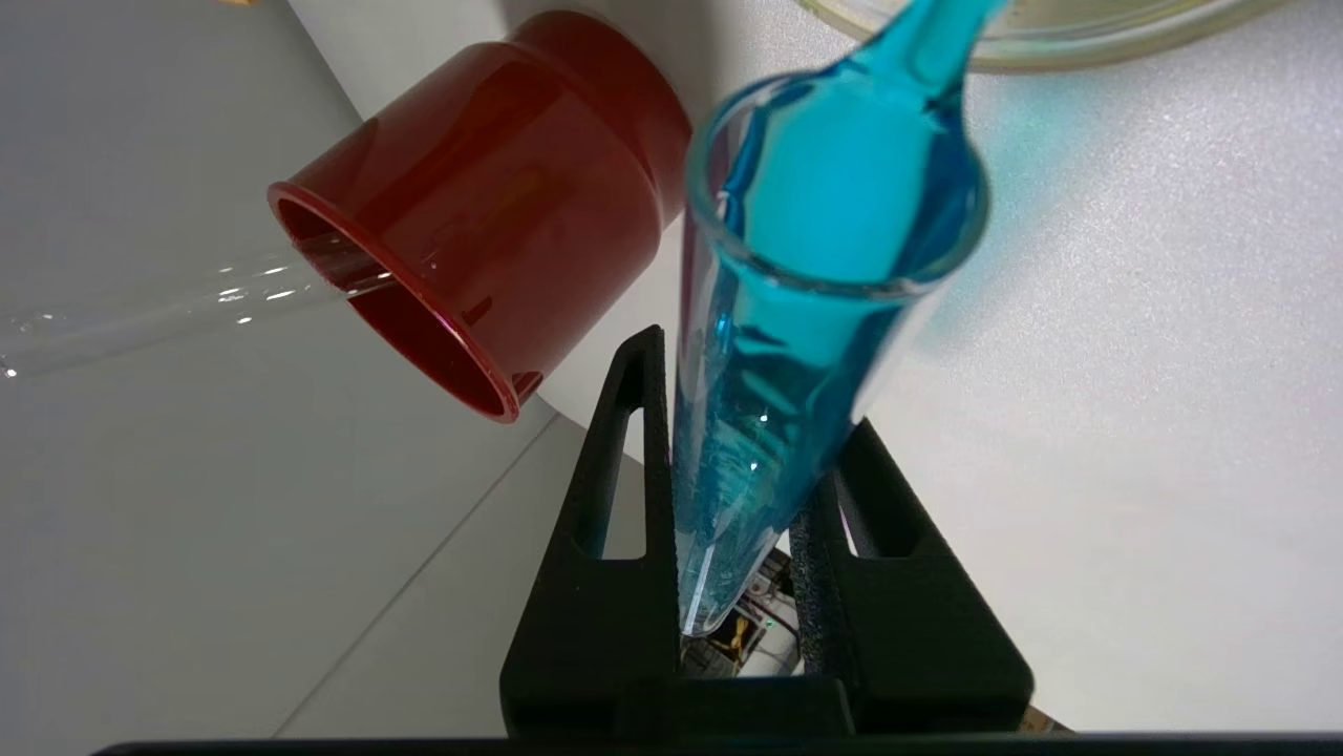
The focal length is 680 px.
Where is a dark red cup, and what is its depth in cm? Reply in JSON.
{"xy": [504, 210], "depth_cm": 15.6}
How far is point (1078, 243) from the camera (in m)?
0.140
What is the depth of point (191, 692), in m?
0.409
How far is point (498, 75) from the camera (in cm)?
16.6
